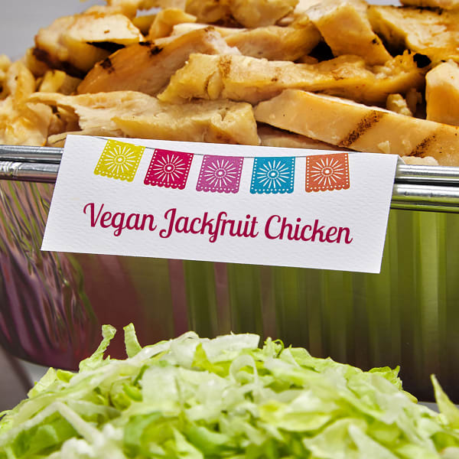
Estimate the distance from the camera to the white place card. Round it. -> approx. 22 centimetres
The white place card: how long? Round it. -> approx. 9 centimetres
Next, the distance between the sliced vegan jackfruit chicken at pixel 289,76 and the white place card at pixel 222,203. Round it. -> approx. 6 centimetres
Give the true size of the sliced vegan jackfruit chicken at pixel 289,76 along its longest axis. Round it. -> approx. 8 centimetres
